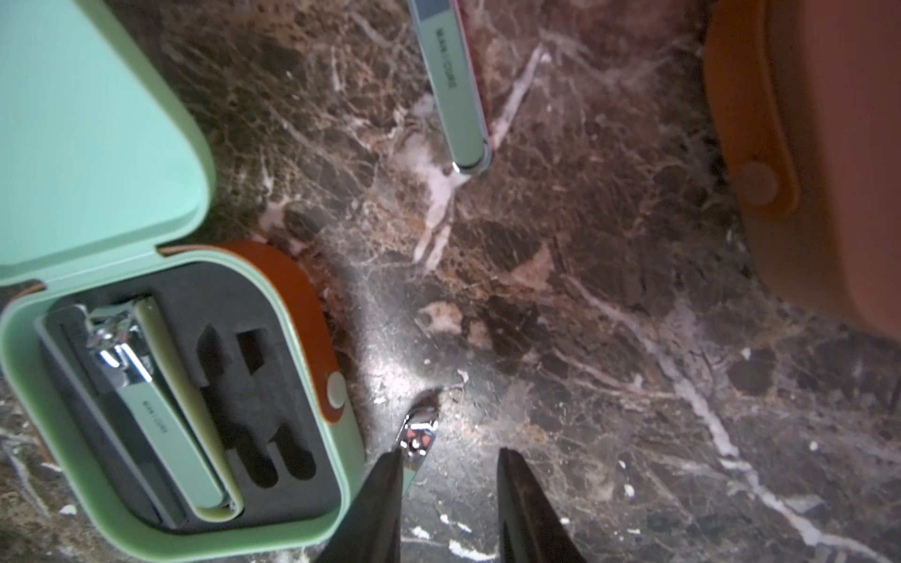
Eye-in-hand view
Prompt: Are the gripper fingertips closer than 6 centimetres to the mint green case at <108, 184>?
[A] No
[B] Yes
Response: A

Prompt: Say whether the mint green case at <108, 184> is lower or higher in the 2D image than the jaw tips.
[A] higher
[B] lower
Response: A

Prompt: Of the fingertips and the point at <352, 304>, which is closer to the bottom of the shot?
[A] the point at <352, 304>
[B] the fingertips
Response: B

